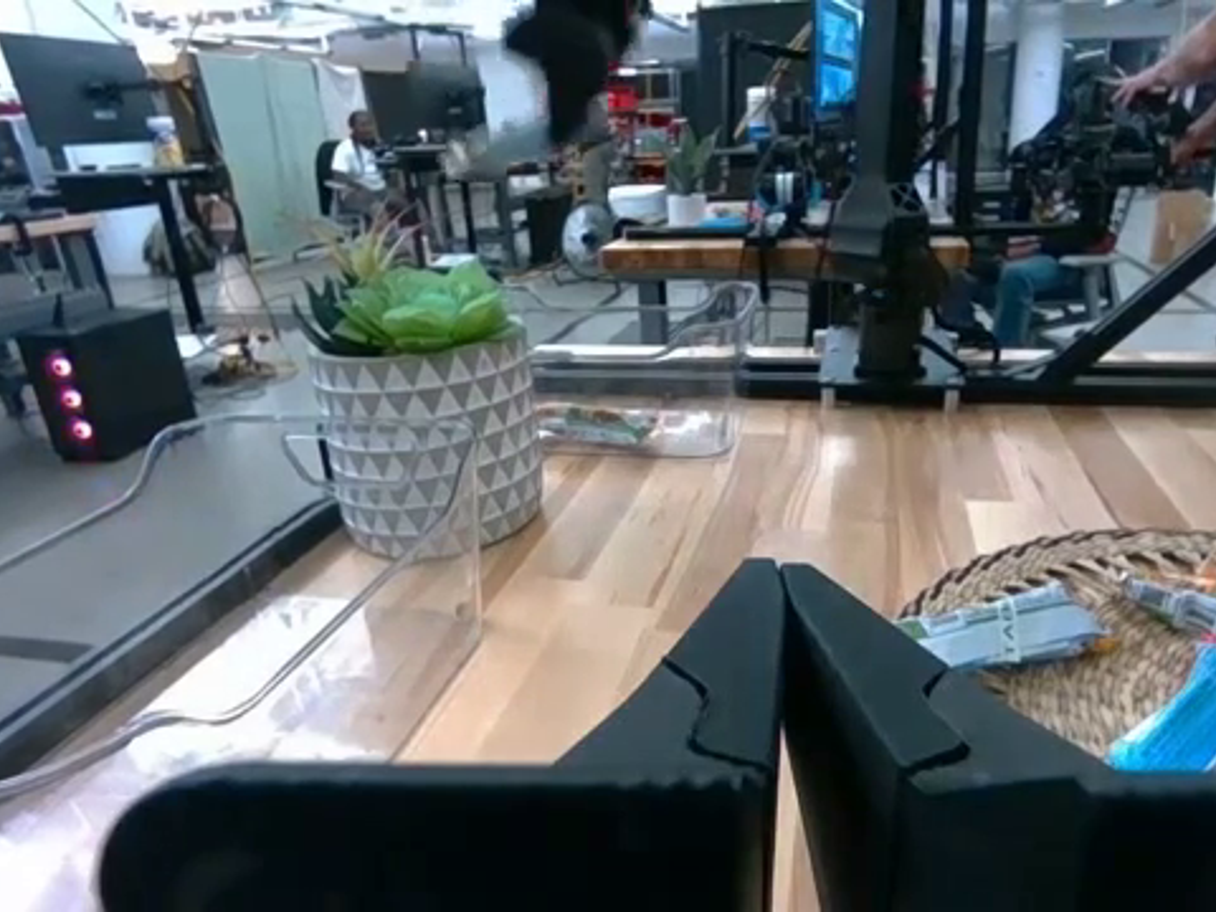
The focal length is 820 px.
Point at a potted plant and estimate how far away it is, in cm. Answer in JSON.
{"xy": [419, 345], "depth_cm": 46.2}
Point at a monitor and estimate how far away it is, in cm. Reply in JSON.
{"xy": [82, 79], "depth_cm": 366.5}
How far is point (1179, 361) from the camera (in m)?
0.766
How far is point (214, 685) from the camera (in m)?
0.390
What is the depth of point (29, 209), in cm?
350.0
